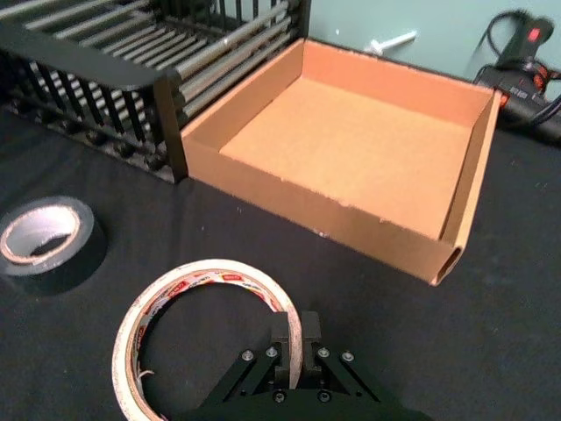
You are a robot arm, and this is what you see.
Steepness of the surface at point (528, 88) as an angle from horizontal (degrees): 28
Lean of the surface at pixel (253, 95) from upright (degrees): 1
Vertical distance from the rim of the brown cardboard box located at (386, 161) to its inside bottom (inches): 1.5
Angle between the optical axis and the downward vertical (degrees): 42
